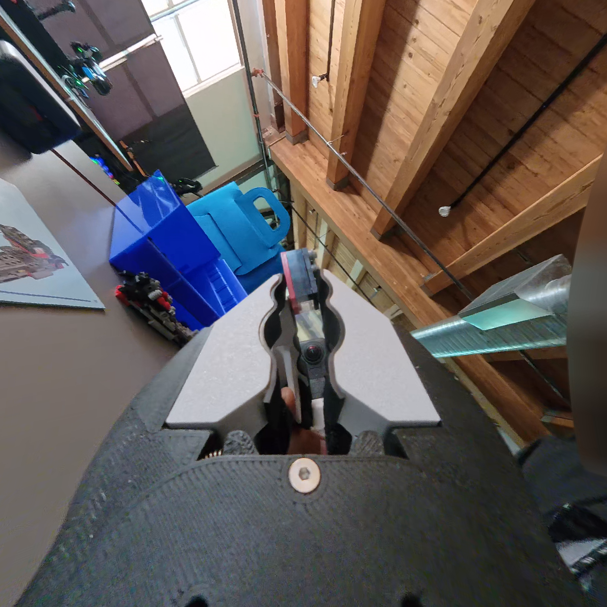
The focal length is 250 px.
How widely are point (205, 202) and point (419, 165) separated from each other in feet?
8.947

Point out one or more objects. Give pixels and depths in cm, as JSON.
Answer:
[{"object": "open instruction booklet", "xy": [29, 262], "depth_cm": 17.1}, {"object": "brown table", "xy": [65, 394], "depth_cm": 13.5}, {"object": "black case", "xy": [26, 108], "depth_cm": 25.9}, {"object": "partly built lego model", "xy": [148, 302], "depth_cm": 26.8}]

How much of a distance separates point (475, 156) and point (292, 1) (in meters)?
2.812

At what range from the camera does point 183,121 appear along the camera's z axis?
12.305 feet

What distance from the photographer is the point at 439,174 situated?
2903 mm

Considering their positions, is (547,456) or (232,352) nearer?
(232,352)

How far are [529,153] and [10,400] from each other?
309.3 centimetres

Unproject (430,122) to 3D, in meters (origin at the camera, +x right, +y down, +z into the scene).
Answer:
(1.156, -1.656, 2.325)

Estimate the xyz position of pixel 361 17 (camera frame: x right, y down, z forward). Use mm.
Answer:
(531, -2600, 2318)

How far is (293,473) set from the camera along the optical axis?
0.169 feet

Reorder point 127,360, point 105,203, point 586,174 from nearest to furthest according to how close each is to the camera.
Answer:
1. point 127,360
2. point 105,203
3. point 586,174

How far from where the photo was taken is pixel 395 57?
8.371 feet

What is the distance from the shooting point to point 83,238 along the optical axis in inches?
10.70

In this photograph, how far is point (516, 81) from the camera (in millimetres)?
1914

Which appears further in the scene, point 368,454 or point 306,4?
point 306,4

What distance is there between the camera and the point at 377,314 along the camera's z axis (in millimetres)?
101

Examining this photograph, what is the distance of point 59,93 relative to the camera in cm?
148.3

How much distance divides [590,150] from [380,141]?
2.117 m
